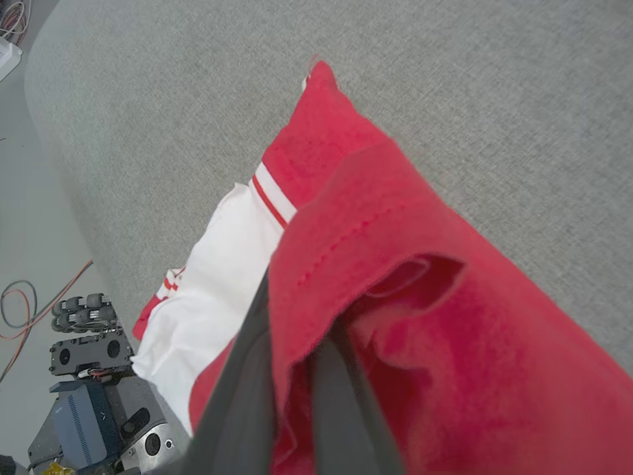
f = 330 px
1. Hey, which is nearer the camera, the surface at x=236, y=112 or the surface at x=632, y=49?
surface at x=632, y=49
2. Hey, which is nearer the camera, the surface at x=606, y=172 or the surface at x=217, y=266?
surface at x=606, y=172
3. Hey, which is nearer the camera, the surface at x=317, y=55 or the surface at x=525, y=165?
surface at x=525, y=165
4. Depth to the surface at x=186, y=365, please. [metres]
0.163
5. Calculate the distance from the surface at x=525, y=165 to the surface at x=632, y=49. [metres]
0.064
